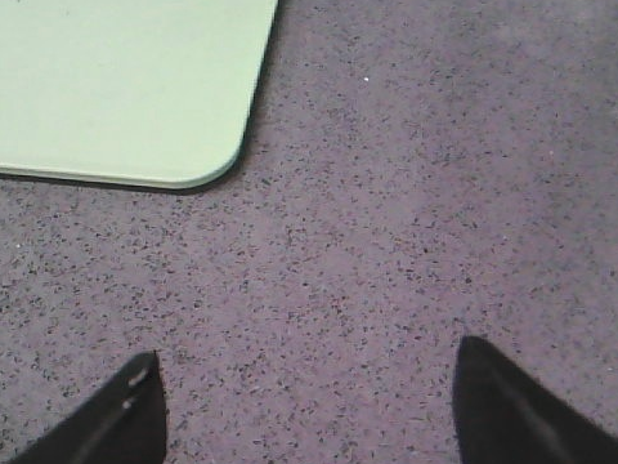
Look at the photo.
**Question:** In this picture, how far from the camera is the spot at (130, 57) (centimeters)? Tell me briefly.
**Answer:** Roughly 43.2 centimeters.

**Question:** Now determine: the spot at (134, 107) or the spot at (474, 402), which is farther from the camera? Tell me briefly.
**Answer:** Looks like the spot at (134, 107).

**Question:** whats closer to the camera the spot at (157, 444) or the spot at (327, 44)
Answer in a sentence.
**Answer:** The spot at (157, 444) is closer to the camera.

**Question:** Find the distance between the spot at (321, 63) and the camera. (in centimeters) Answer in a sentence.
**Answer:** I'd estimate 43.1 centimeters.

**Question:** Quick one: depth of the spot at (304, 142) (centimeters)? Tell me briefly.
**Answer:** About 38.4 centimeters from the camera.

